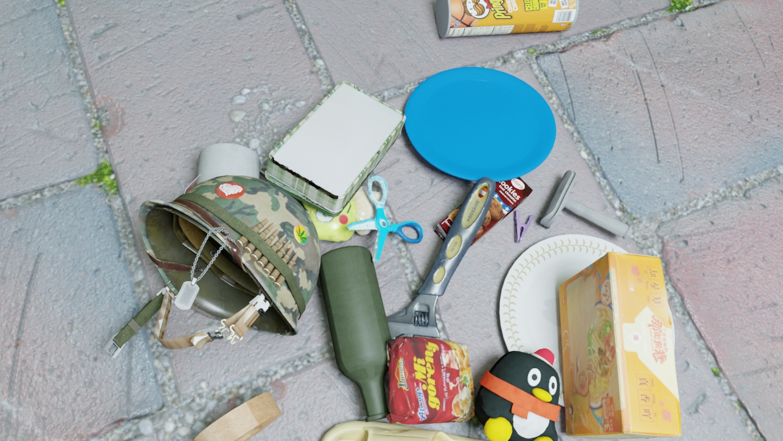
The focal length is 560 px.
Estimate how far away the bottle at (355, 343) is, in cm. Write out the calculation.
Endpoints: (342, 247), (378, 419)
True size ~ 21.6 cm
Size in the image = sqrt((378 - 342)**2 + (419 - 247)**2) = 176 px
Distance = focal length * true size / size in the image = 560 * 21.6 / 176 = 68.7 cm
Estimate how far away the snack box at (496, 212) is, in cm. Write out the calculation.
Endpoints: (443, 239), (516, 178)
True size ~ 13.4 cm
Size in the image = sqrt((516 - 443)**2 + (239 - 178)**2) = 95 px
Distance = focal length * true size / size in the image = 560 * 13.4 / 95 = 79.0 cm
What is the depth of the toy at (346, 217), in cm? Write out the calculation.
Endpoints: (308, 213), (381, 193)
True size ~ 10.3 cm
Size in the image = sqrt((381 - 308)**2 + (213 - 193)**2) = 76 px
Distance = focal length * true size / size in the image = 560 * 10.3 / 76 = 75.9 cm
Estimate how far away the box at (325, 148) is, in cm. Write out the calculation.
Endpoints: (371, 95), (294, 196)
True size ~ 17.3 cm
Size in the image = sqrt((371 - 294)**2 + (196 - 95)**2) = 127 px
Distance = focal length * true size / size in the image = 560 * 17.3 / 127 = 76.3 cm
